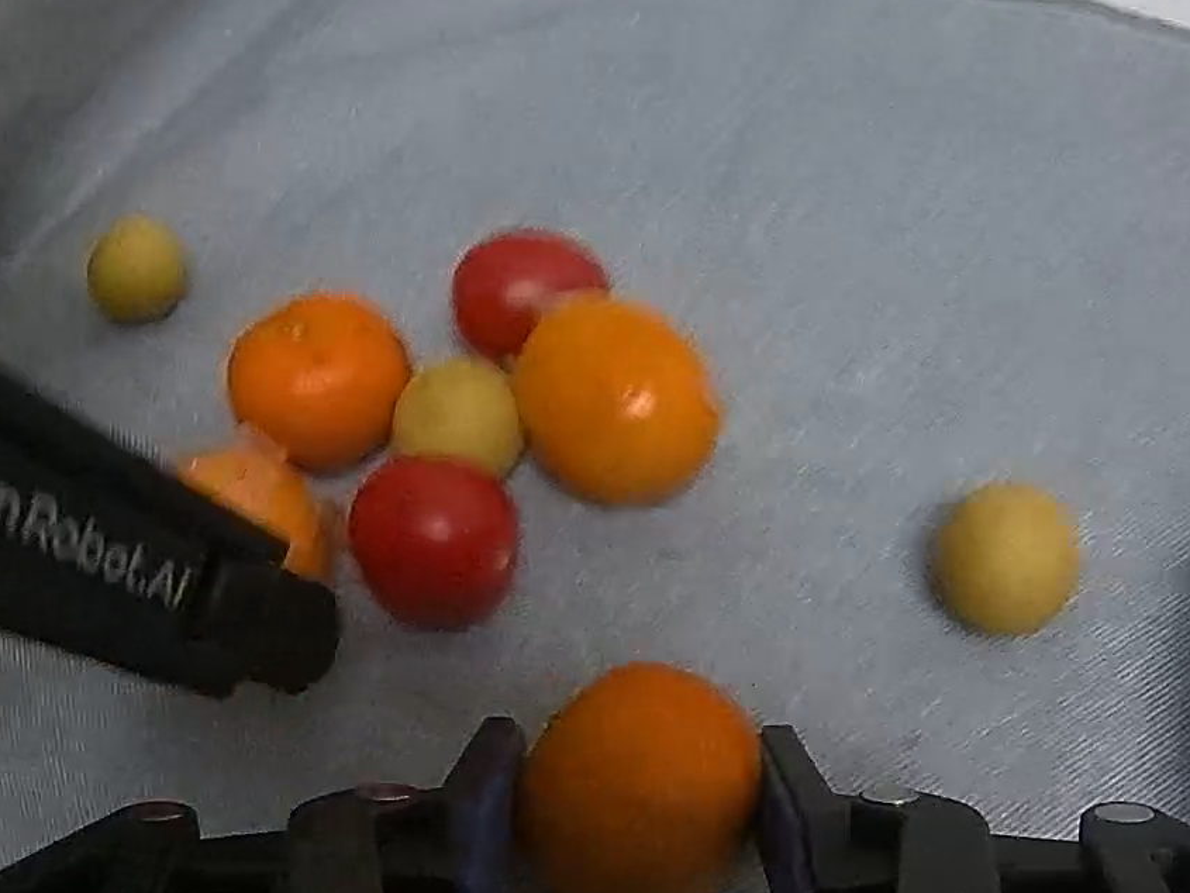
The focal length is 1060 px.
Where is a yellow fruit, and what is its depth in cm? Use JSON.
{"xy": [1006, 551], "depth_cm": 17.7}
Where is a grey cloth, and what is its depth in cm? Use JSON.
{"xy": [951, 233], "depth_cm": 24.7}
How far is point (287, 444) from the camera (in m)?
0.20
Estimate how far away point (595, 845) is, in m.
0.12
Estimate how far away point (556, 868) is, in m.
0.12
